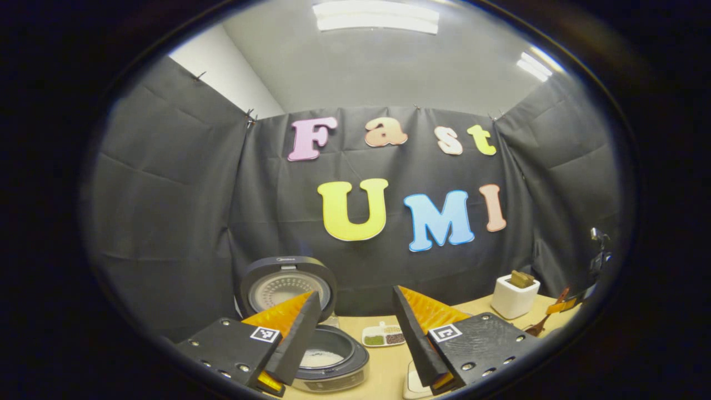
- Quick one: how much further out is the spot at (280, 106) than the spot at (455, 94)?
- Roughly 628 millimetres farther from the camera.
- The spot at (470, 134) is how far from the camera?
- The camera is 977 millimetres from the spot at (470, 134).
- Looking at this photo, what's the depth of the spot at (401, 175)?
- Roughly 887 millimetres from the viewpoint.
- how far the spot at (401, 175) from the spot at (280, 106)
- Somewhere around 2771 millimetres.
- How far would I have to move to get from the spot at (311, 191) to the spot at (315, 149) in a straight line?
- Roughly 299 millimetres.
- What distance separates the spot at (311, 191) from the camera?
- It's about 886 millimetres away.
